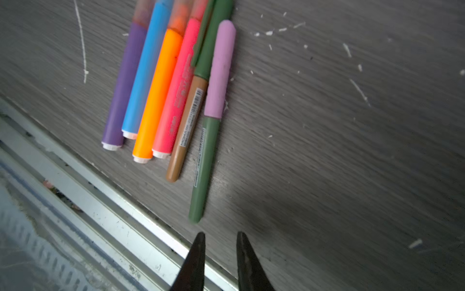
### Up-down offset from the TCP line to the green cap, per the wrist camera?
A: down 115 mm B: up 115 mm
B

